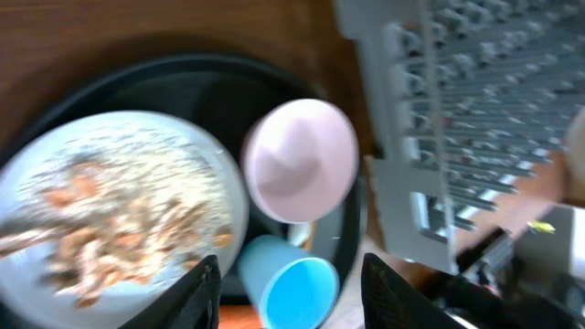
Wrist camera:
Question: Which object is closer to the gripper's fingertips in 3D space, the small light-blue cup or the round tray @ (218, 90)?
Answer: the small light-blue cup

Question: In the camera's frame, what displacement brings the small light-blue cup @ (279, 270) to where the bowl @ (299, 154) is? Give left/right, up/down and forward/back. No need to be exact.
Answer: 18 mm to the right, 99 mm up and 85 mm forward

